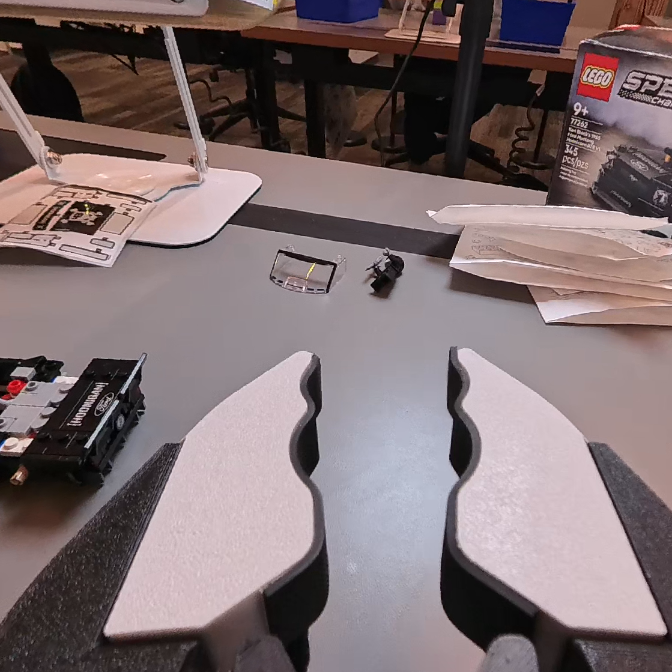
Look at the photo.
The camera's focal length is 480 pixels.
1. Please compute the straight-line distance between the sticker sheet at pixel (x=66, y=225) and point (x=102, y=71). Round it.
I'd say 469 centimetres.
2. Quick one: depth of the white stand at pixel (x=158, y=197)? Round it.
The white stand at pixel (x=158, y=197) sits about 47 centimetres away.
3. What's the range from the camera to point (x=632, y=93)? Round it.
37 centimetres or so.
4. Order point (x=57, y=533) and the sticker sheet at pixel (x=66, y=225) by distance to the camera: which is closest?
Closer: point (x=57, y=533)
5. How much is the distance from point (x=632, y=93) to the white stand at pixel (x=158, y=197)? Round it.
I'd say 40 centimetres.
6. Point (x=275, y=326) is less than 70 centimetres from camera, true? Write 1 for yes and 0 for no.
1
7. How far does point (x=217, y=163) lie from the point of view of this shot? Round it.
Estimated at 58 centimetres.
